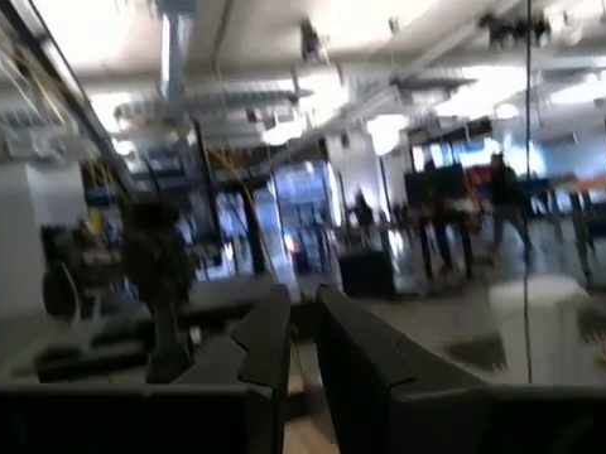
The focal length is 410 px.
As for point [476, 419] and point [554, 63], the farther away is point [554, 63].
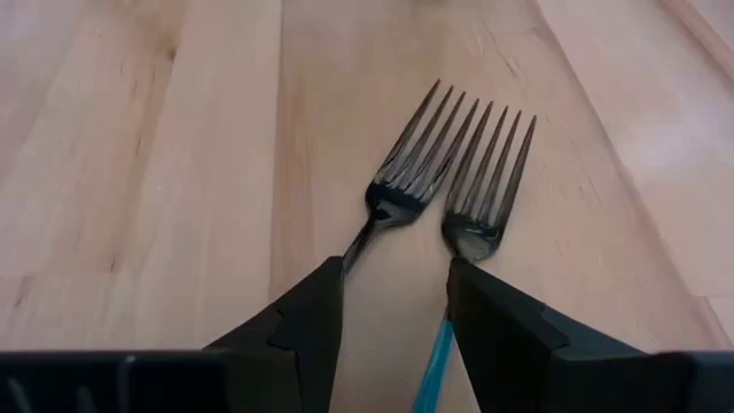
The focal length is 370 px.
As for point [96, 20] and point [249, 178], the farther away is point [96, 20].
